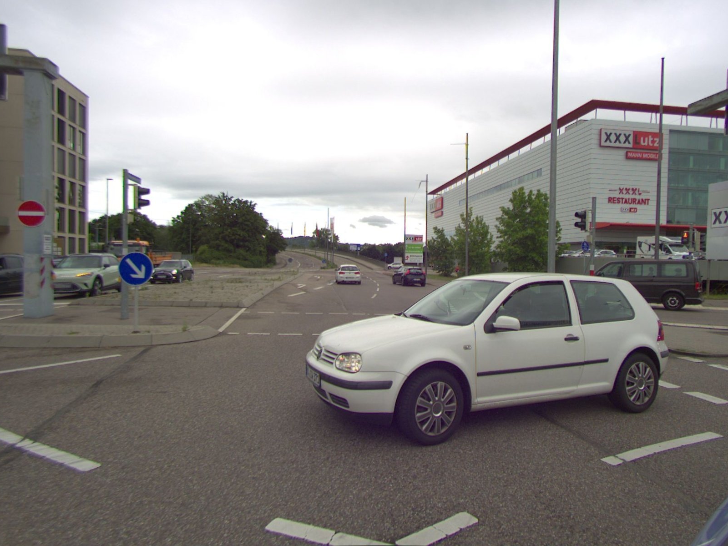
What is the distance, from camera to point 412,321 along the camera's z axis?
4.42m

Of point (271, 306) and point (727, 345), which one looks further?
point (271, 306)

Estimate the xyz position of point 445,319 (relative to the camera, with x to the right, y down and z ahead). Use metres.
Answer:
(0.77, 0.42, 4.23)

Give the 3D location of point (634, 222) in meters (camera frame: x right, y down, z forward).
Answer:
(45.43, -8.19, 73.82)

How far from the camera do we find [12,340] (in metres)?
7.65

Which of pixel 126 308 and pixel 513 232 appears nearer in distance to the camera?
pixel 126 308

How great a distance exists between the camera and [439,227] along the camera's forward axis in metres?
60.8

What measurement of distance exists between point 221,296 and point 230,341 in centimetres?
813

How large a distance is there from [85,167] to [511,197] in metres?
58.9

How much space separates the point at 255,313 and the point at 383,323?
912 centimetres

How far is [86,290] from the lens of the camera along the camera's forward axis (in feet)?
54.5

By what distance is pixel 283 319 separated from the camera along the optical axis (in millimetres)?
11659

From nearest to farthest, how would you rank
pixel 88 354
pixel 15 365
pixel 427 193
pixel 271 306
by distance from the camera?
pixel 15 365, pixel 88 354, pixel 271 306, pixel 427 193

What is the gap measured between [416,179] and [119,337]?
45.8 meters

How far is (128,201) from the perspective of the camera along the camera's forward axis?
11.1 meters

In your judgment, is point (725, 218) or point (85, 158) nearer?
point (725, 218)

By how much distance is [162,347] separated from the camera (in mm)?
7838

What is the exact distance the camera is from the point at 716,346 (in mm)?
8697

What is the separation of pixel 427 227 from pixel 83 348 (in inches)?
1802

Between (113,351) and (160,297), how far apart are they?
8.22 m

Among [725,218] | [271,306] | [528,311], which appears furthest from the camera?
[725,218]

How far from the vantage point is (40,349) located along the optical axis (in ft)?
24.3

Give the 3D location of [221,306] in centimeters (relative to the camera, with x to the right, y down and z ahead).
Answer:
(-448, 101, 1453)
